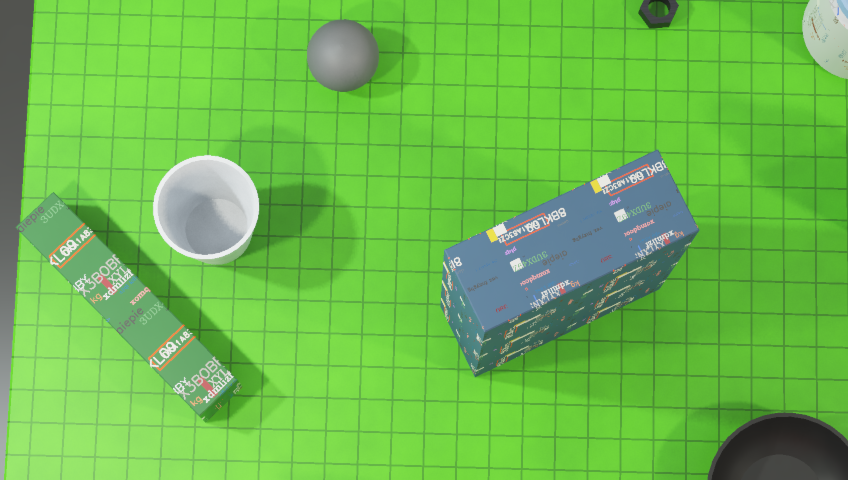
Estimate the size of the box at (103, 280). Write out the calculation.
True span ≈ 19.7 cm
Opposite edges: (34, 210), (224, 404)
Apparent span = √((224 − 34)² + (404 − 210)²) = 272 px
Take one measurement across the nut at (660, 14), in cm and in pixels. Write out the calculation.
True span ≈ 2.6 cm
Opposite edges: (639, 14), (674, 14)
Apparent span = 674 − 639 = 35 px
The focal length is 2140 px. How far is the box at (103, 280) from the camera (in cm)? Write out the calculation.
Depth = focal length × true span / apparent span = 2140 × 19.7 / 272 = 155.0 cm
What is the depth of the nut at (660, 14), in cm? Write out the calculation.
Depth = focal length × true span / apparent span = 2140 × 2.6 / 35 = 159.0 cm
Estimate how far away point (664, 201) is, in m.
1.36
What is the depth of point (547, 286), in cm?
135.3
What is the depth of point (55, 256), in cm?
154.4
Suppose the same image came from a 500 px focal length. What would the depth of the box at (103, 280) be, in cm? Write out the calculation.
Depth = focal length × true span / apparent span = 500 × 19.7 / 272 = 36.2 cm
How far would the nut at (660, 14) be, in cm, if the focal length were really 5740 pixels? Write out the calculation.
Depth = focal length × true span / apparent span = 5740 × 2.6 / 35 = 426.4 cm
